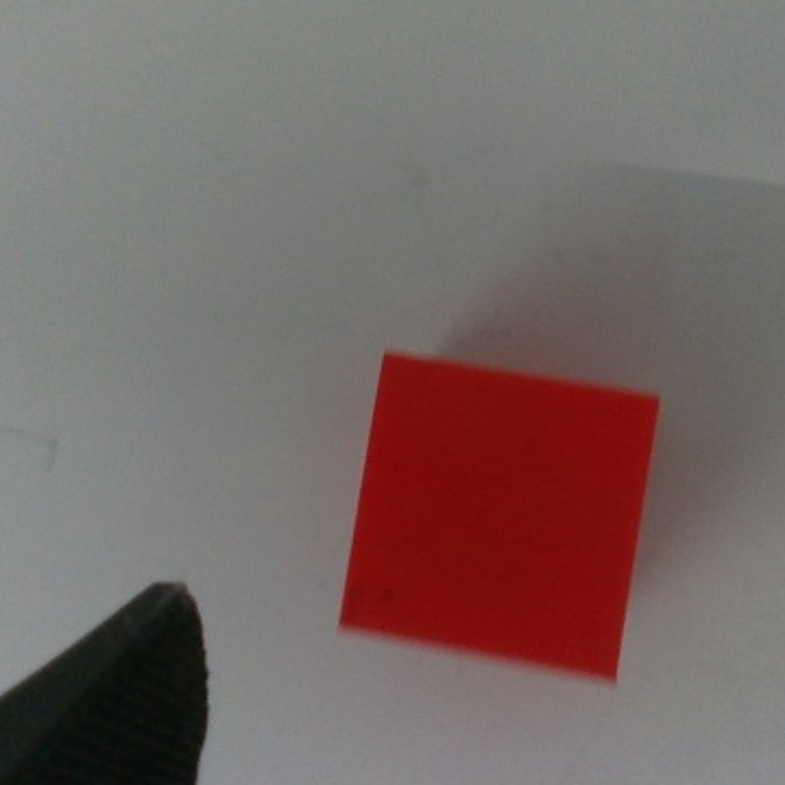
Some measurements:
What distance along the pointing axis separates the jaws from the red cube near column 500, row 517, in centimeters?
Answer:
5.1 cm
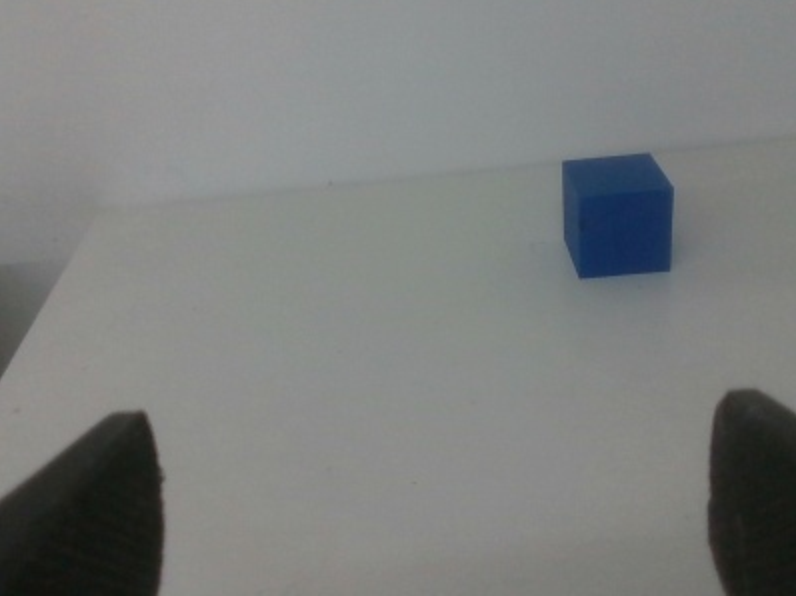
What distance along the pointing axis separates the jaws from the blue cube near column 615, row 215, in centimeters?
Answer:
34.7 cm
